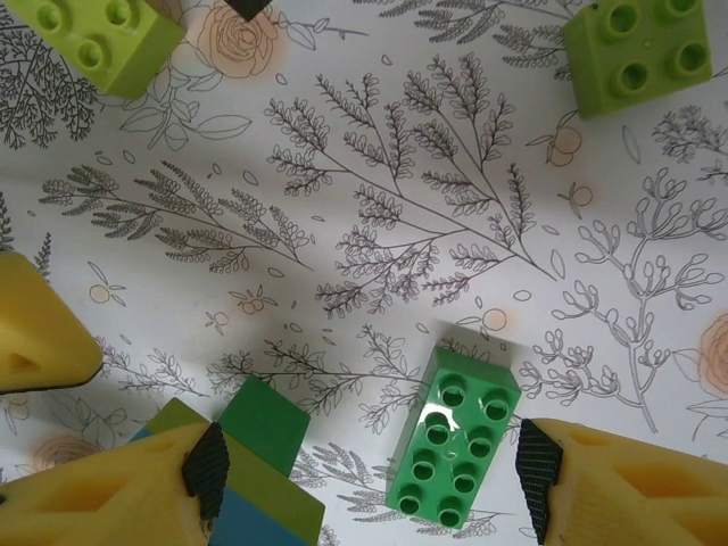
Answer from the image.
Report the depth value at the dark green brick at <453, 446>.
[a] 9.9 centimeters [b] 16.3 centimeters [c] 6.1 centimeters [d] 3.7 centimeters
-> b
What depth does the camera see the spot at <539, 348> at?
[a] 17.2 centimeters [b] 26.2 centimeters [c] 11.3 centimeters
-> a
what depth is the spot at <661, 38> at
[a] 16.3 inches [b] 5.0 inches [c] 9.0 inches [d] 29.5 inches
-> b
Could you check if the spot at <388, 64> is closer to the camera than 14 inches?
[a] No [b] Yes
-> b
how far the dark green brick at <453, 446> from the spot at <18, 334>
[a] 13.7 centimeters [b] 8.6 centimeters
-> a
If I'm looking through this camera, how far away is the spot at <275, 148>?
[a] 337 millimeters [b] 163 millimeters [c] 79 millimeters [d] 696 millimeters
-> b
